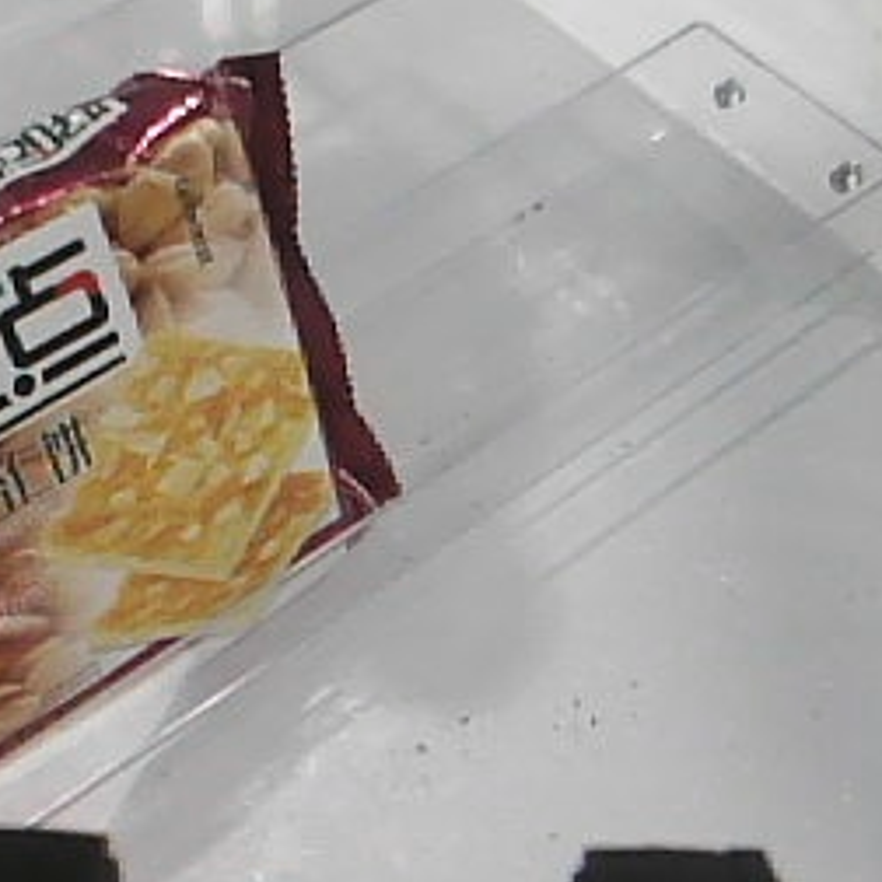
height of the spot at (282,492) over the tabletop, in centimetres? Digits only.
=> 4.3
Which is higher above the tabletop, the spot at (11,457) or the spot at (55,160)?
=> spot at (55,160)
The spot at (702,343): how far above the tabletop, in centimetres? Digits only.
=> 0.0
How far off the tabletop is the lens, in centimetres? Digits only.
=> 35.1
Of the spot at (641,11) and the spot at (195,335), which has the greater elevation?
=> spot at (195,335)
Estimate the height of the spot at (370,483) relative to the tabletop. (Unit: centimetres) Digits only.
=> 2.5
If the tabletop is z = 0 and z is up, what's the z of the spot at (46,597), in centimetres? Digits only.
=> 5.5
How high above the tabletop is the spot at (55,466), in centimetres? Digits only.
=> 8.1
